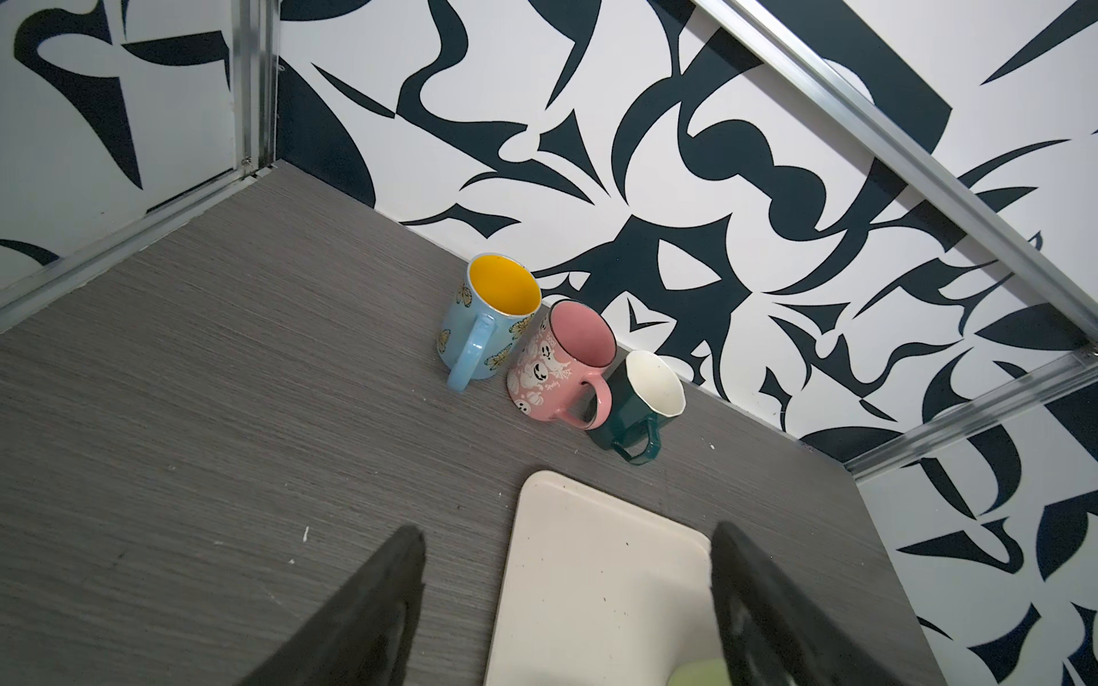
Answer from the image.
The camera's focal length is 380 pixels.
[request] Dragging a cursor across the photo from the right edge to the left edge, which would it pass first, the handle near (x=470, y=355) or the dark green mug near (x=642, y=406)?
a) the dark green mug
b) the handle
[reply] a)
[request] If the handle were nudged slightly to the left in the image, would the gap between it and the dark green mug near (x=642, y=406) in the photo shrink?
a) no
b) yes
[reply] a)
